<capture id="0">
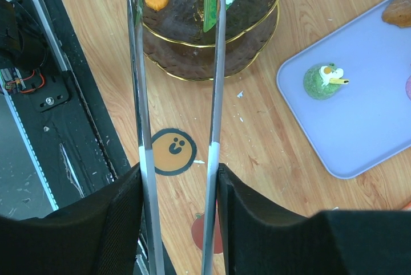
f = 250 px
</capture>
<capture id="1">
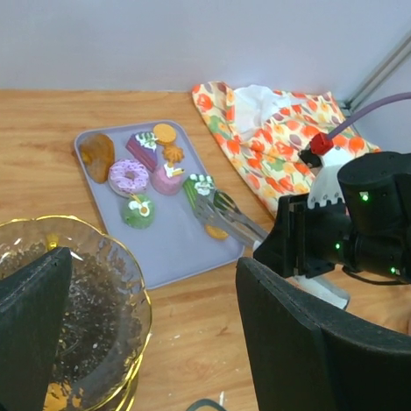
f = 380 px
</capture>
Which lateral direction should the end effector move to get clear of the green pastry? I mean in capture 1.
right
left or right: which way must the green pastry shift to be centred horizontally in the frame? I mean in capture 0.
left
